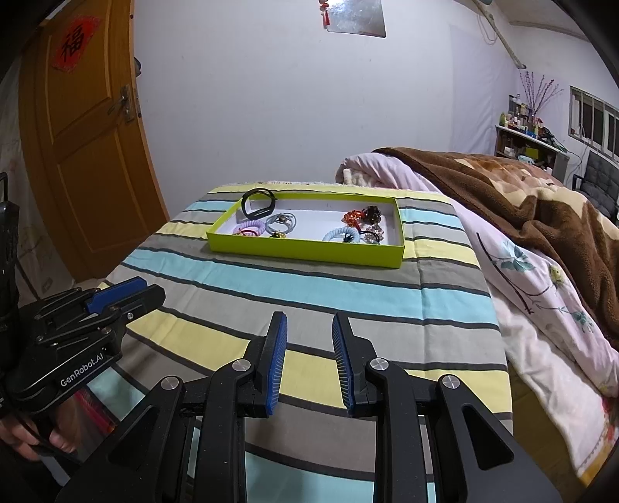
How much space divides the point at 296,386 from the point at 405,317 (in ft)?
0.42

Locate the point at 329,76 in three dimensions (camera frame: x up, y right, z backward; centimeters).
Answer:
(106.6, 12.7, -108.3)

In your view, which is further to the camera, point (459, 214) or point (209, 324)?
point (459, 214)

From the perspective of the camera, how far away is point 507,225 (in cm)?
45.7

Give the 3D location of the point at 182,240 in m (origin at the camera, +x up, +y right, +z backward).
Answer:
(0.034, -0.225, -0.386)

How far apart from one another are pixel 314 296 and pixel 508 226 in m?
0.56

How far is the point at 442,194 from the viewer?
459 millimetres

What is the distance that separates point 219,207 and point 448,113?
1841 mm

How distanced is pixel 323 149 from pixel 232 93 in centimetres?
64.6

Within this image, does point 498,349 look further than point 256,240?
No

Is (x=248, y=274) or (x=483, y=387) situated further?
(x=248, y=274)

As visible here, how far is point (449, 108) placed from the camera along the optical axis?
51.67 inches

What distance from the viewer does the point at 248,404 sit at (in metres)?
0.07

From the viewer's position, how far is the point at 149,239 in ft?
1.34

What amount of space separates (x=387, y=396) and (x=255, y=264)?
27.4cm

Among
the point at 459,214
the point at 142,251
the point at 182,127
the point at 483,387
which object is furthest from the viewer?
the point at 182,127

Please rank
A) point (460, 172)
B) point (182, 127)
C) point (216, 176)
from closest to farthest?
point (460, 172) < point (182, 127) < point (216, 176)

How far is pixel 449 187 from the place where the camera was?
1.878 ft

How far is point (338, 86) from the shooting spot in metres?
1.13

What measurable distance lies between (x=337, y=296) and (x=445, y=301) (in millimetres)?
125

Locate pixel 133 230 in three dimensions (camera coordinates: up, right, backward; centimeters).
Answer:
(15.4, -93.0, -101.3)

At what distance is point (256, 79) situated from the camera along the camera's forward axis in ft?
3.33

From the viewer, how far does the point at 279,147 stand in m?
1.28
